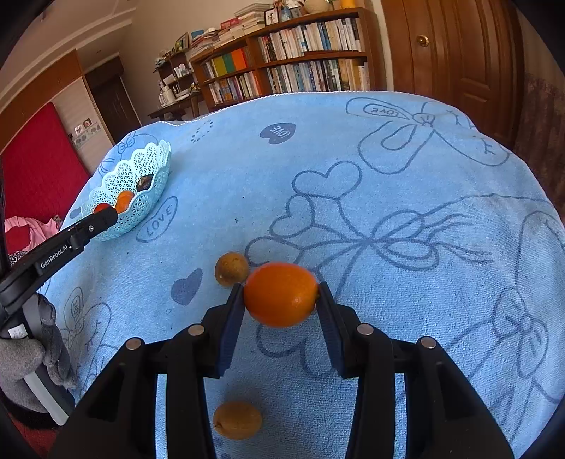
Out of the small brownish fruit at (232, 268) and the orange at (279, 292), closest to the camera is the orange.
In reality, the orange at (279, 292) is 1.5 in wide.
